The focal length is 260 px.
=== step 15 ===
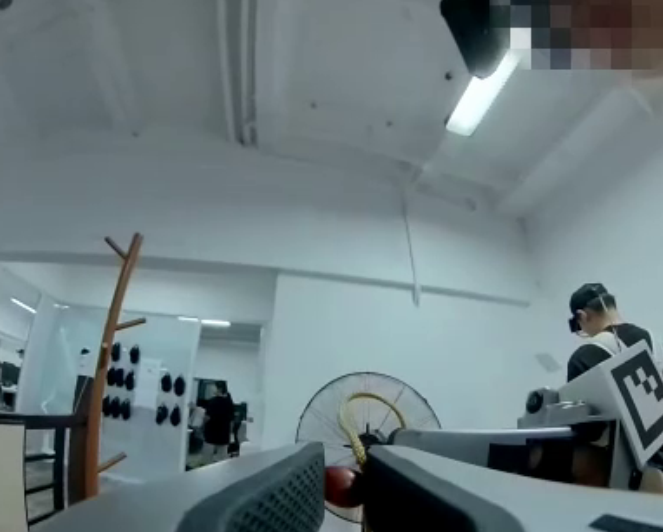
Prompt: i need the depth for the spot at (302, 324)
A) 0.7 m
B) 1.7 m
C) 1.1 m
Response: B

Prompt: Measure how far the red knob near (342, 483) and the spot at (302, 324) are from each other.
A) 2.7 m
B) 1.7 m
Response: B

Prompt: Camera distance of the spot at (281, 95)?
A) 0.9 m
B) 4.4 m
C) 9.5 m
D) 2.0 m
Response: D

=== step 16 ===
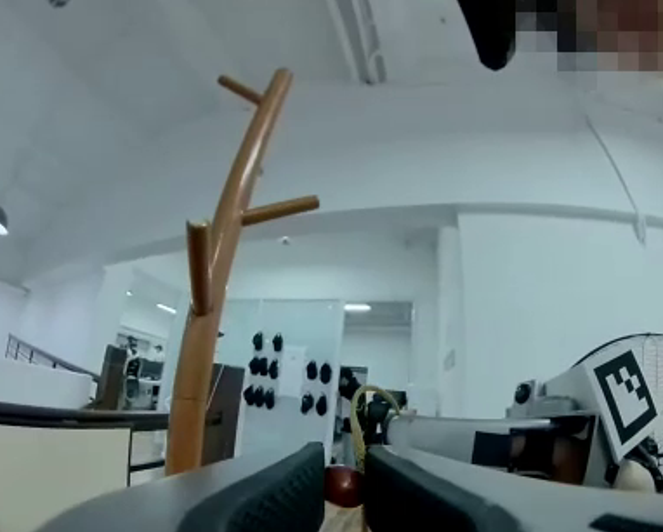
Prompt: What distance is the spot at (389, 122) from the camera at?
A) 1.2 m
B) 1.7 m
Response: B

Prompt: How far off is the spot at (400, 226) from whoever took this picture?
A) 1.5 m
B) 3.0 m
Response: A

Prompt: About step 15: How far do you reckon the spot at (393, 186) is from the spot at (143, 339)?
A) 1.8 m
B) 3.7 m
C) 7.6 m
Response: B

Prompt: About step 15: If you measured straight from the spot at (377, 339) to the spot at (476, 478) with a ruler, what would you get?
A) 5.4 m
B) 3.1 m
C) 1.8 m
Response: C

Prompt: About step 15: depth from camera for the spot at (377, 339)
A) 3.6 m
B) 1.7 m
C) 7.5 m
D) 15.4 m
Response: B

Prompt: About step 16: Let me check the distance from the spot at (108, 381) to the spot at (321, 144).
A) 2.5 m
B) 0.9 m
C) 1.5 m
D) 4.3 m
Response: A

